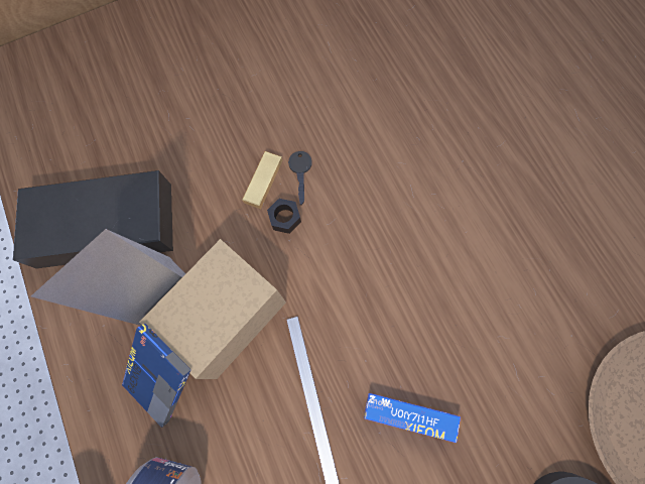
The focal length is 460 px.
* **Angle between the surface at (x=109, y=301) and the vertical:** 0 degrees
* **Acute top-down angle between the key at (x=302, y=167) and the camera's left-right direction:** 79 degrees
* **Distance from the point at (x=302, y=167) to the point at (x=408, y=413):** 225 mm
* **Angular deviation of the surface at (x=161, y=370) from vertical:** 40 degrees
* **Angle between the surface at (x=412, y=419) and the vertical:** 90 degrees
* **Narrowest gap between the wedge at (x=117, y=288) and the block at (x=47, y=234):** 5 mm
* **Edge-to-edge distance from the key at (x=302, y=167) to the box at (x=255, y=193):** 6 mm
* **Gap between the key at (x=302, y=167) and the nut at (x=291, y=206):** 3 mm
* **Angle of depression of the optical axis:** 73 degrees
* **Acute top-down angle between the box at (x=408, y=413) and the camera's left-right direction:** 14 degrees
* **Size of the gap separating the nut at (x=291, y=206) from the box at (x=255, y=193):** 10 mm
